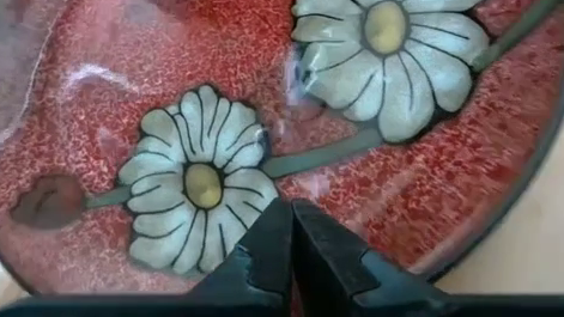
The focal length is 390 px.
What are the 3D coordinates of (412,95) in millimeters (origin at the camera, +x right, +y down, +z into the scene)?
(41, -20, 126)

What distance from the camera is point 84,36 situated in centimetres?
15.5

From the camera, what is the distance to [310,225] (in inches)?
3.43

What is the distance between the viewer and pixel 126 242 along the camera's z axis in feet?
0.410

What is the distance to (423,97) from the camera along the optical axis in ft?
0.409

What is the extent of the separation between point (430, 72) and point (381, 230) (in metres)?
0.054

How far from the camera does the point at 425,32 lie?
0.131 metres

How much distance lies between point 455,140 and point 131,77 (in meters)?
0.118

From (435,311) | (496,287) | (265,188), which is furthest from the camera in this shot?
(265,188)

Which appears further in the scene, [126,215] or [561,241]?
[126,215]

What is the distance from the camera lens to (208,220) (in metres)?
0.127

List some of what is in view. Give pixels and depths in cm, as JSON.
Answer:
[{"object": "red plate", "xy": [228, 47], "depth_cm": 14.7}]

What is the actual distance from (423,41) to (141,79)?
0.104 meters

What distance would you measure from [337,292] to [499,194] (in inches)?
2.59

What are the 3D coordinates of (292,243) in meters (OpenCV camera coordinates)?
(0.002, 0.018, 0.083)

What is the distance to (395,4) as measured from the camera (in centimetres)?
13.6

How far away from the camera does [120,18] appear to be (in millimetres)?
157

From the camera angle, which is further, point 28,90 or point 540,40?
point 28,90
